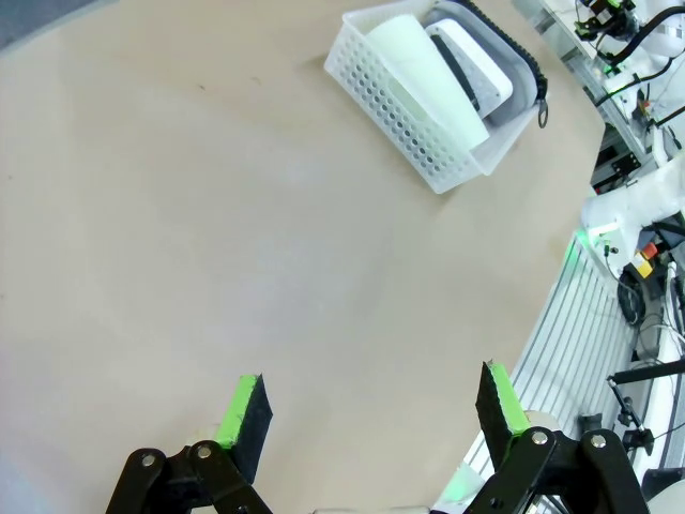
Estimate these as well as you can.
The depth gap between pixel (238, 342) and the farther pixel (416, 172) is 131 millimeters.
Seen from the camera, pixel (363, 478) lies at a depth of 289 millimeters.
Judging by eye, pixel (256, 153) is 330 millimeters from the camera.
